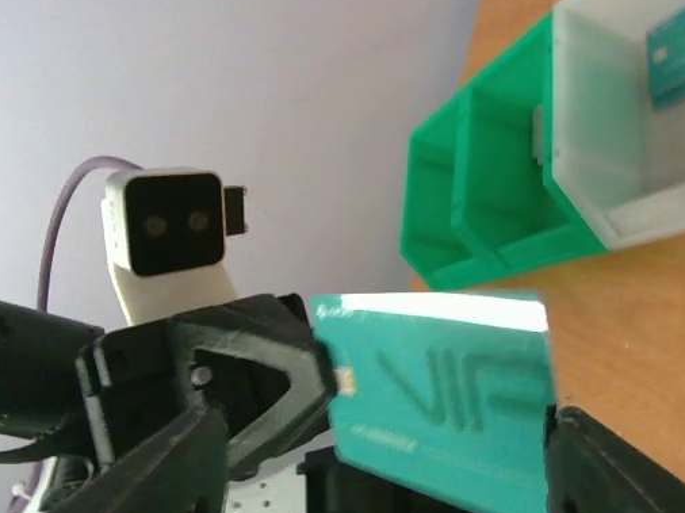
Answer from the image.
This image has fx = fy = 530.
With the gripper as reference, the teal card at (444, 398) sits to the right.
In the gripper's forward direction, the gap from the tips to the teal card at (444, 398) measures 29 mm.
